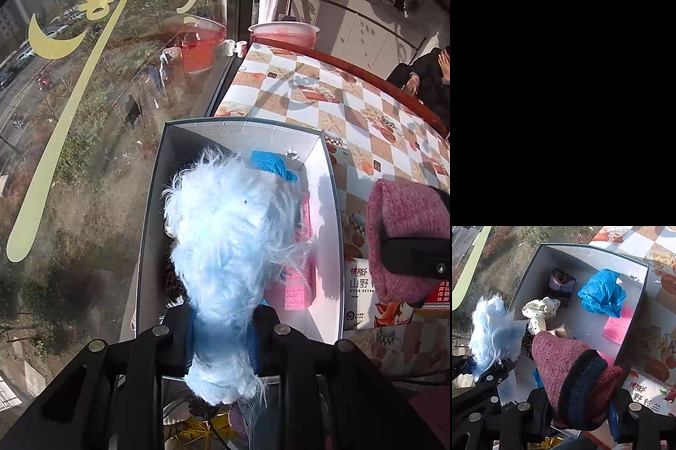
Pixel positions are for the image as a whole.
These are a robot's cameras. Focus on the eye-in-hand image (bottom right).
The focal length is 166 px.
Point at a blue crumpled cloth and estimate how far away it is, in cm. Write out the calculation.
Position in the image: (602, 294)
Opposite edges: (583, 286), (624, 298)
Span in pixels = √((624 − 583)² + (298 − 286)²) = 43 px
Real span ≈ 7.5 cm
Distance from the camera = focal length × real span / span in pixels = 166 × 7.5 / 43 = 29.0 cm
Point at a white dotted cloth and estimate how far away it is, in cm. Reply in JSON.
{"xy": [539, 312], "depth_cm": 27.3}
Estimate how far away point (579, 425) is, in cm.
8.5
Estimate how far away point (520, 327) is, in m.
0.159
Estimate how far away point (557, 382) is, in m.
0.086
